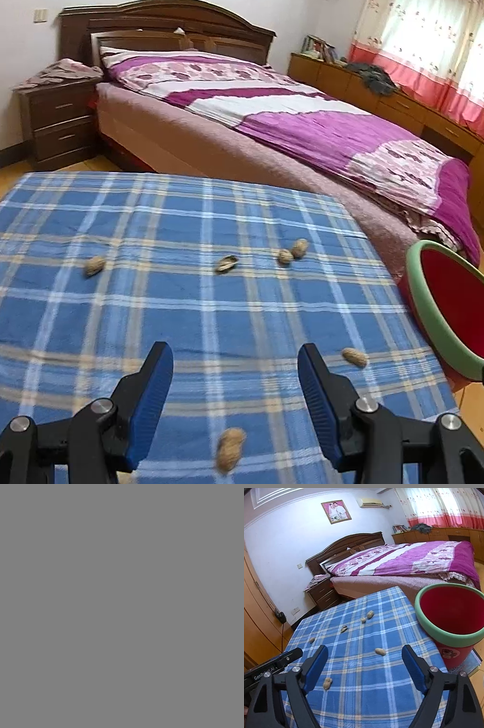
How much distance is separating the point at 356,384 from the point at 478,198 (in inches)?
115.87

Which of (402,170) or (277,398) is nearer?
(277,398)

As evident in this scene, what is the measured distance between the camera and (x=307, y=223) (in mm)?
442

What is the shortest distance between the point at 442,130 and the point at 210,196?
2984mm

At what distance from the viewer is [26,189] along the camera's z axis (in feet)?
1.20

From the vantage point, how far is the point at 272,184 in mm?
916

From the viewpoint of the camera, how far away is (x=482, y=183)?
208.5 centimetres

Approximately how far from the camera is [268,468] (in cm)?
17.0

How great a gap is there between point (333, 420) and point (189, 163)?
1141mm

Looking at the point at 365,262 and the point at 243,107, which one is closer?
the point at 365,262

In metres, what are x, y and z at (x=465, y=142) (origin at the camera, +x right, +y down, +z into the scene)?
(2.193, -1.060, 2.187)

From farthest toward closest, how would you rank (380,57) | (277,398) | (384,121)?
(380,57) → (384,121) → (277,398)

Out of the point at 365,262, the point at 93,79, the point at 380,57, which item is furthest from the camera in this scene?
the point at 380,57

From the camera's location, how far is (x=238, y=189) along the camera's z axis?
477 mm

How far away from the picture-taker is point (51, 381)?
0.18 meters

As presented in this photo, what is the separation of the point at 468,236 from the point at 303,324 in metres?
0.69

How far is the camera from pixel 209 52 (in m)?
2.12

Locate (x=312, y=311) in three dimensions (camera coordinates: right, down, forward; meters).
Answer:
(0.076, 0.074, 0.305)

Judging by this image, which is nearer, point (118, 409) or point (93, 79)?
point (118, 409)

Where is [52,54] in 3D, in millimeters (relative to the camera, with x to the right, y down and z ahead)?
(-1162, -1216, 1289)

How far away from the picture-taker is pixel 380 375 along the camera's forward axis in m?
0.26

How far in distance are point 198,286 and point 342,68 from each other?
11.065 ft

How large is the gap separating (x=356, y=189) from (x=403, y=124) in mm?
2440
